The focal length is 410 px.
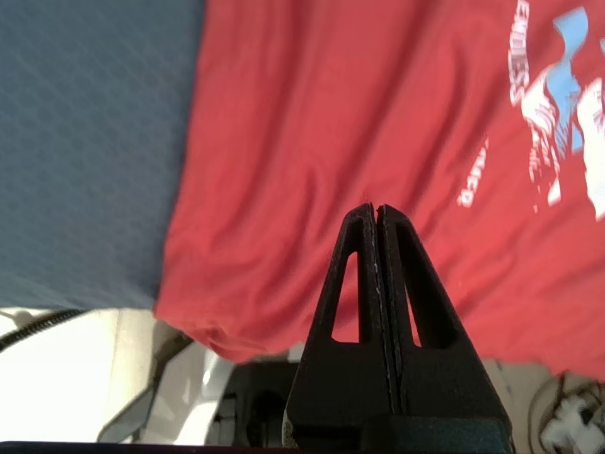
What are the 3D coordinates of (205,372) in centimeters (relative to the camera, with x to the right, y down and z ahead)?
(-12.8, 19.6, 55.8)

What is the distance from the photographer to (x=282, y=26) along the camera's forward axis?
199 mm

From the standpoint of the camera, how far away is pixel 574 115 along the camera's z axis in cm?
24.8

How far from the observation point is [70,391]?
78.9 centimetres

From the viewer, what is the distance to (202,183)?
20.0cm

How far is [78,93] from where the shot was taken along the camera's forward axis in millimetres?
186

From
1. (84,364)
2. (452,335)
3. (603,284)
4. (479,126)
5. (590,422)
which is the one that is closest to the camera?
(452,335)

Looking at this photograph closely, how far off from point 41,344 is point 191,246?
71.7 cm

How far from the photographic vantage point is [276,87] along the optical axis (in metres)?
0.202

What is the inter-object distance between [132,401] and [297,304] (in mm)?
469

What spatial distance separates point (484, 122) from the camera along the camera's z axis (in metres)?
0.235

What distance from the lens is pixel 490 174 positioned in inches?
9.52

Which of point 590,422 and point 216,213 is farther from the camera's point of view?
point 590,422

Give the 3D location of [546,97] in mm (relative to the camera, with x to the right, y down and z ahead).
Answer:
(152, -81, 241)

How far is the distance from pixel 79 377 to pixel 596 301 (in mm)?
837

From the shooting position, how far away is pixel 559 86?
0.242m

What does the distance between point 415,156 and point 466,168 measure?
0.035 metres

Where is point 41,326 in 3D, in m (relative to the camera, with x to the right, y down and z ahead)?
(-0.447, 0.172, 0.738)

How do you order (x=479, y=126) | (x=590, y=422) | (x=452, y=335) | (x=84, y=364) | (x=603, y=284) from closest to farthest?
(x=452, y=335), (x=479, y=126), (x=603, y=284), (x=84, y=364), (x=590, y=422)

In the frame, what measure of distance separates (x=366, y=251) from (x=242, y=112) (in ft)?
0.398

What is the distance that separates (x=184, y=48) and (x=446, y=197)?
0.161m
